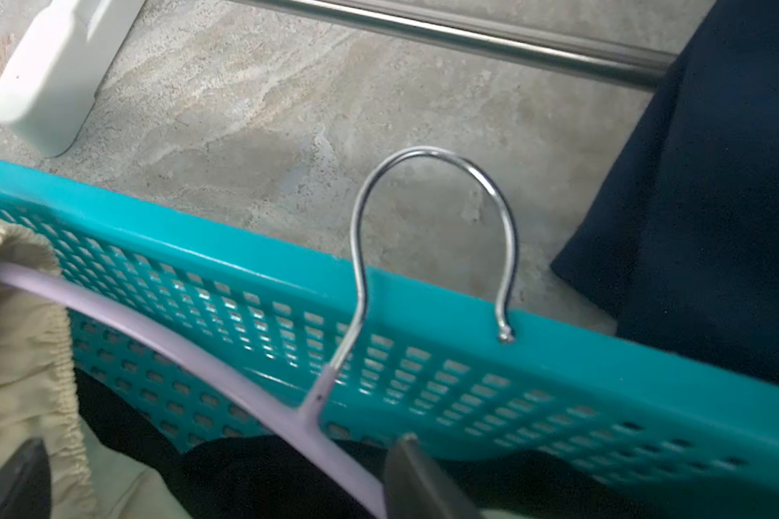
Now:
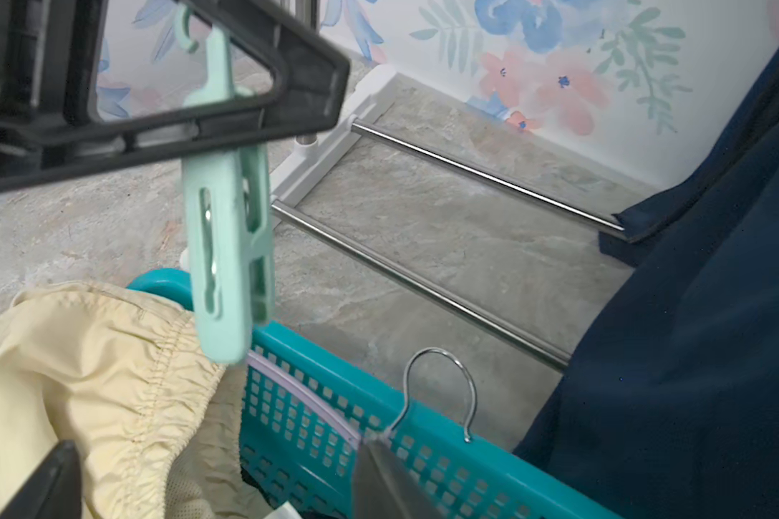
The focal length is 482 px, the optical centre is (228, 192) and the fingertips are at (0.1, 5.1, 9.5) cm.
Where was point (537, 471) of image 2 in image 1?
[658, 363]
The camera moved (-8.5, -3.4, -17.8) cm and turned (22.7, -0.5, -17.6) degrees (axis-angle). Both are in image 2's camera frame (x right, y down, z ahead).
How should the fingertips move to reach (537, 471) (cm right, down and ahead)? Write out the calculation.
In image 1: (658, 363)
Lens distortion: small
Corrected for the turn = (658, 363) rotated by (-22.7, 0.5, 17.6) degrees = (688, 823)
Parallax in y = 823 − 471 = 352 px
Pixels from centre = 823 − 192 = 631 px
Depth = (focal length × move down − pixels from centre × move ahead) / parallax = (482 × (-3.4) − 631 × (-17.8)) / 352 = (-1638.8 − (-11231.8)) / 352 = 9593 / 352 = 27.3 cm
Right of the camera ≈ 17.6 cm
Down from the camera ≈ 14.8 cm
Offset = (right, down, depth) − fingertips = (17.6, 14.8, 27.3) − (0.1, 5.1, 9.5) = (17.5, 9.7, 17.8) cm
Between the fingers? no
